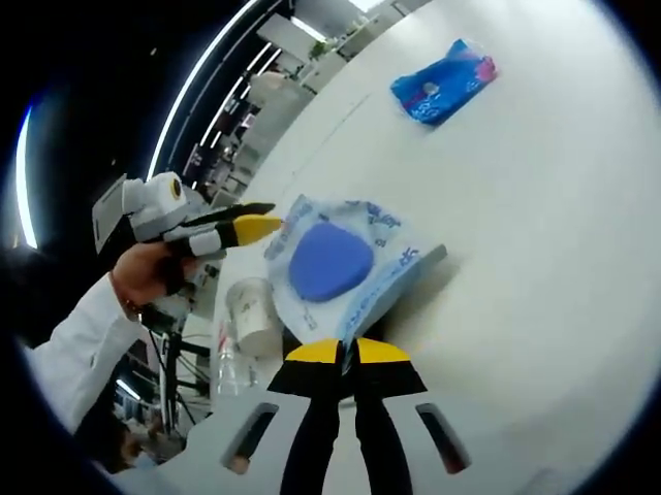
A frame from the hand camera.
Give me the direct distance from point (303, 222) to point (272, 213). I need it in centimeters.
22.7
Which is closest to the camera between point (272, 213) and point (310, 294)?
point (310, 294)
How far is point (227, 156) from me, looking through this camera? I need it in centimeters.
300.9
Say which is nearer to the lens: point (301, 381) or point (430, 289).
point (301, 381)
